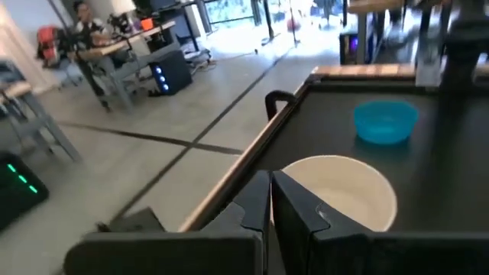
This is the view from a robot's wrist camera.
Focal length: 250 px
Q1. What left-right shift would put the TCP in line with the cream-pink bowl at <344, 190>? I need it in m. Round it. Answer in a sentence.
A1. The arm's lateral step to align the jaws with the cream-pink bowl at <344, 190> is 0.16 metres right.

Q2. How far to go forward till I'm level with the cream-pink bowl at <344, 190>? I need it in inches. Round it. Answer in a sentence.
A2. For the fingertips to be even with the cream-pink bowl at <344, 190>, the arm must advance 11 inches.

